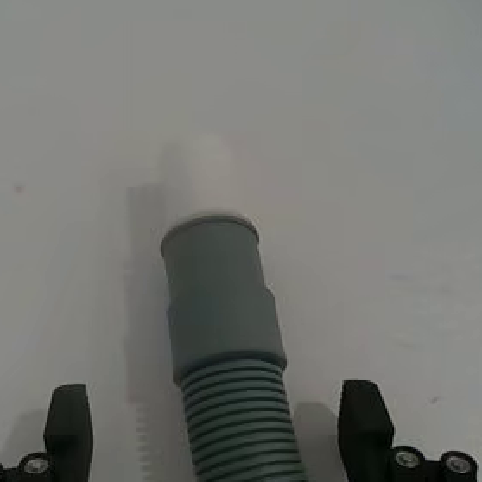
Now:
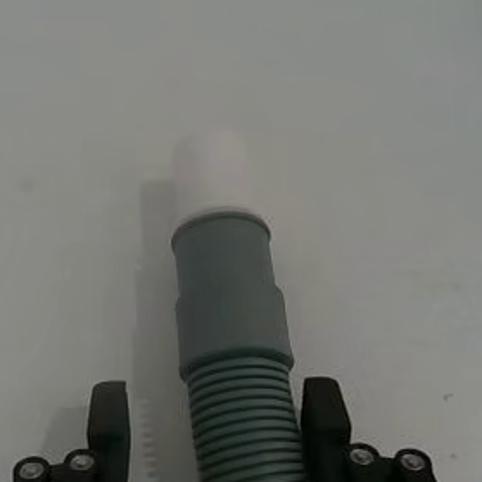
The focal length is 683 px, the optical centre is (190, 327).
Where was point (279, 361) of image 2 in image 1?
[273, 363]
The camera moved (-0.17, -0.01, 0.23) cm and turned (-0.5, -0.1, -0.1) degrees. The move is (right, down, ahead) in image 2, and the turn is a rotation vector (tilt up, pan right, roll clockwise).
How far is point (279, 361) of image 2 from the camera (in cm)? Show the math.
In image 1: (273, 363)
Lens distortion: small
With the camera's turn undone = (273, 363) rotated by (0.5, 0.1, 0.1) degrees = (274, 357)
Parallax in x = 274 - 279 = -5 px, too small to triangulate
Depth ≈ 17.0 cm
